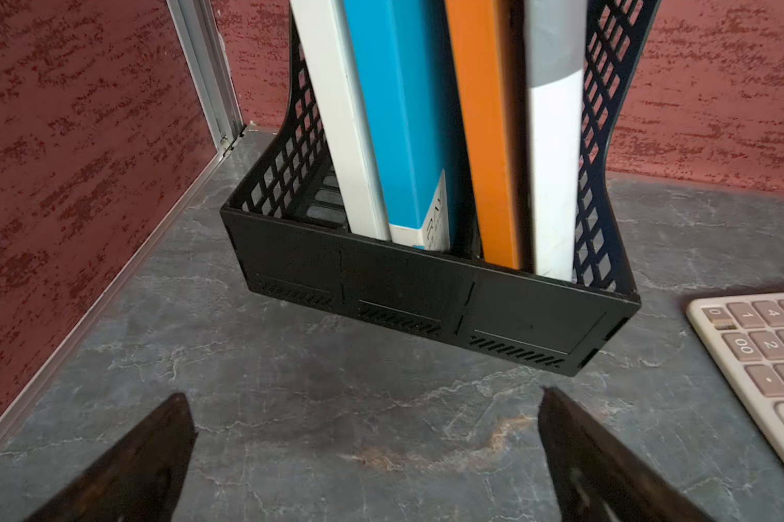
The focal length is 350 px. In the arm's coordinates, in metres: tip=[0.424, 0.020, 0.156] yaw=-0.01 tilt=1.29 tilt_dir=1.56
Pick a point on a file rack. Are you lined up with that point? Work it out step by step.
File rack: at (431, 294)
Where the gripper would land, going straight down: (363, 511)
Error right in the picture: about 0.043 m
Error up in the picture: about 0.095 m
Picture right, in the arm's axes = (cos(yaw), sin(yaw)) = (cos(-0.01), sin(-0.01)) = (1.000, -0.010)
Picture up, in the arm's axes = (-sin(yaw), cos(yaw)) = (0.010, 1.000)
Move = error right * picture right + error up * picture up = 0.043 * (1.000, -0.010) + 0.095 * (0.010, 1.000) = (0.044, 0.095) m
New position = tip + move = (0.424, 0.020) + (0.044, 0.095) = (0.468, 0.115) m
Distance to move = sqrt(0.044^2 + 0.095^2) = 0.105 m
Lined up (within 0.02 m)? 0.105 >= 0.02, so no
